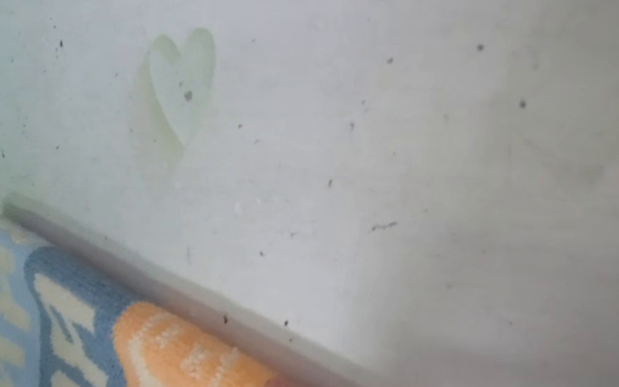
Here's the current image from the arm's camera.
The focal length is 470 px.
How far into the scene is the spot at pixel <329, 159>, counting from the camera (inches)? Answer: 4.9 in
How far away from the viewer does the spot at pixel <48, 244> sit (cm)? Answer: 21.0 cm
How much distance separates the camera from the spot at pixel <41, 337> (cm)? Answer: 21.2 cm
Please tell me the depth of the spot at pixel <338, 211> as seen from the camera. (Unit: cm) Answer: 12.2 cm
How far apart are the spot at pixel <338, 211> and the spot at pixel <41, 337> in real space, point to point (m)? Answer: 0.155 m
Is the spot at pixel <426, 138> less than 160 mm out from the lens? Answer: yes
